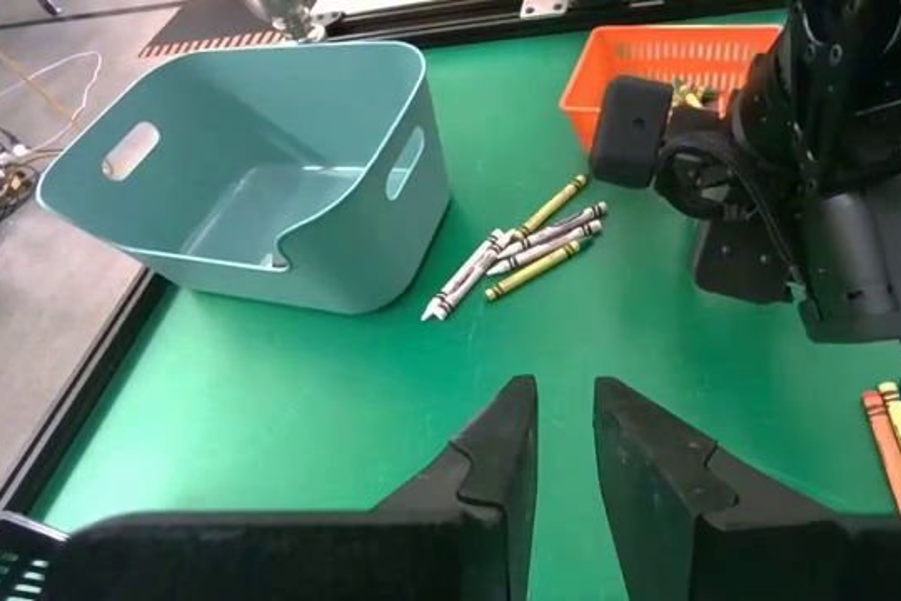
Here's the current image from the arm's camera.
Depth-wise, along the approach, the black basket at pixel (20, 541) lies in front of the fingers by 15.2 cm.
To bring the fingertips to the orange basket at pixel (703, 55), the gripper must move 14.4 cm right, 9.8 cm up and 39.7 cm forward.
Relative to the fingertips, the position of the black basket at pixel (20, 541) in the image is lower.
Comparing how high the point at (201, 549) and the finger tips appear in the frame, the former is lower.
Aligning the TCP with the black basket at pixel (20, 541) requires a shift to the left.
